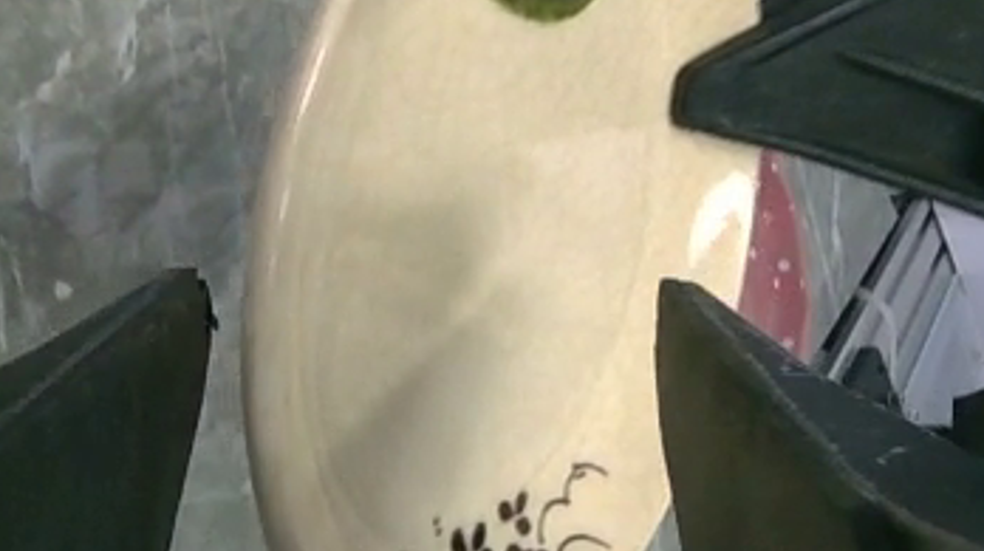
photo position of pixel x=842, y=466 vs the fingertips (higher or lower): Lower
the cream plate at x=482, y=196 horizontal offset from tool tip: Right by 0.007 meters
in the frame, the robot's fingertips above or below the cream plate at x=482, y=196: Below
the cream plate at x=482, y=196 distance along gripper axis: 0.033 meters
